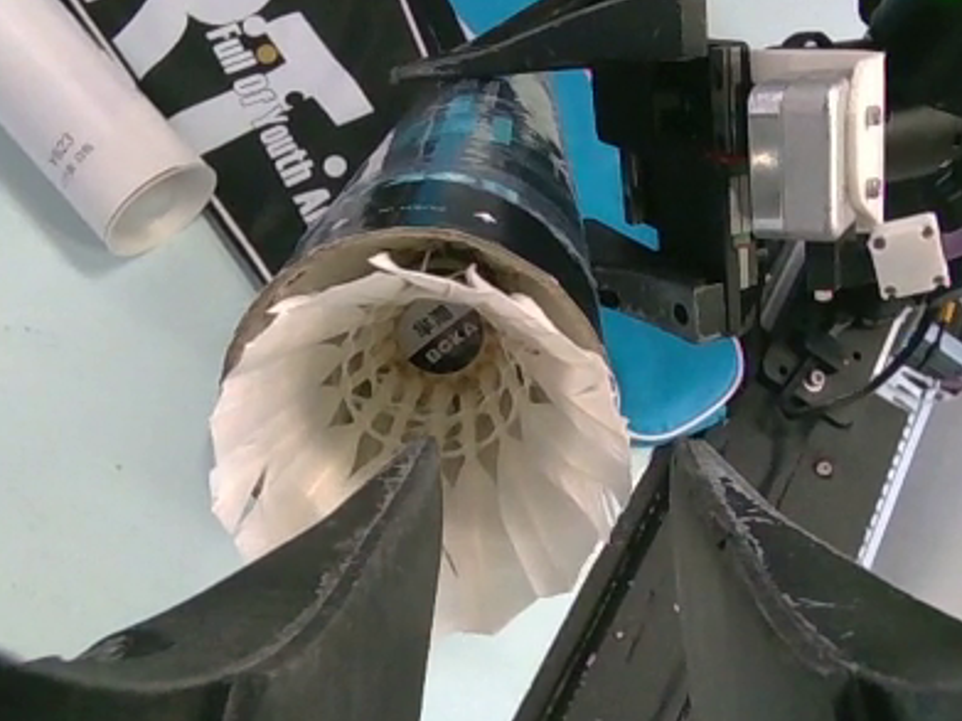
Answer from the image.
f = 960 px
How long is a straight line from the fingertips to the white tube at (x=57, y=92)? I need it in cm. Answer in JSON.
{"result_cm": 43.6}
Must the jaws be moved left so they line up with the white shuttlecock at (x=387, y=360)? Answer in JSON.
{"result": true}
Would the white shuttlecock at (x=387, y=360) remain out ahead of the end effector after it moves 1.9 cm forward? Answer in JSON.
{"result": true}
